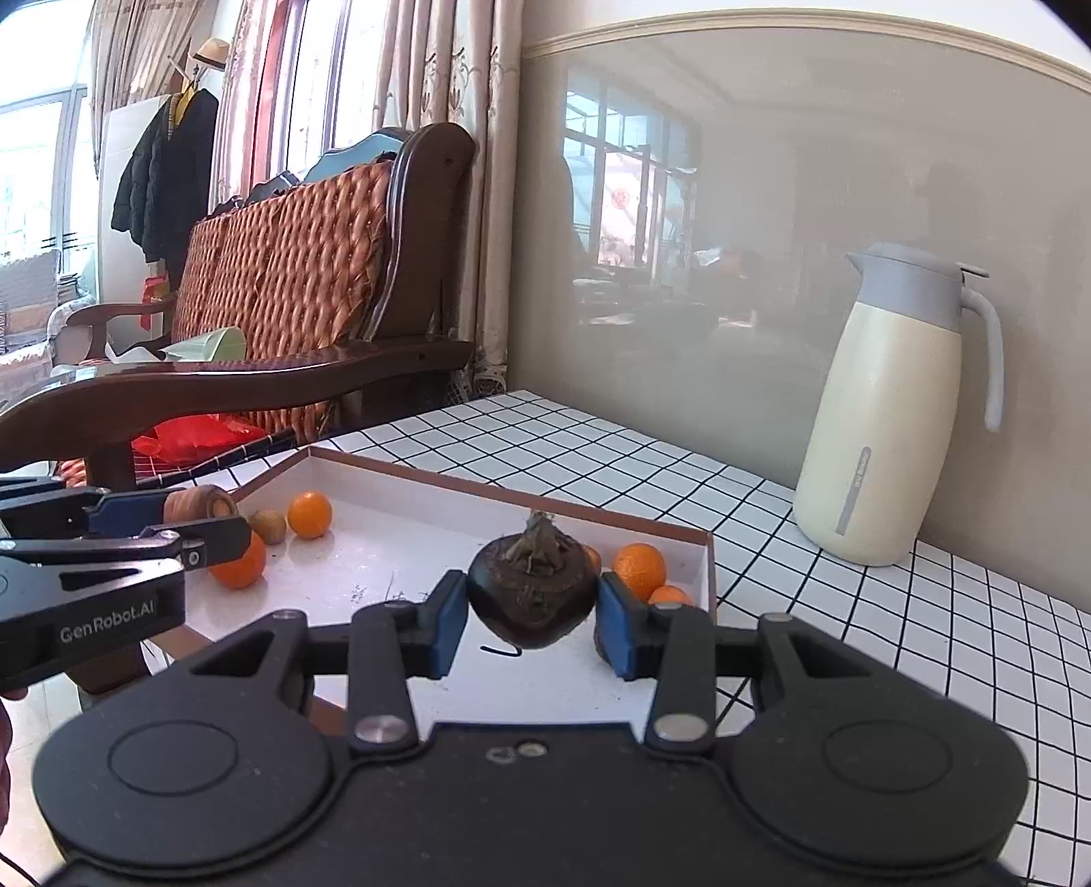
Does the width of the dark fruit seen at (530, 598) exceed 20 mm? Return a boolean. true
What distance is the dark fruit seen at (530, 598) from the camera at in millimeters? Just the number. 133
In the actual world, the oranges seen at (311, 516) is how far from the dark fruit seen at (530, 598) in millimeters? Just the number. 272
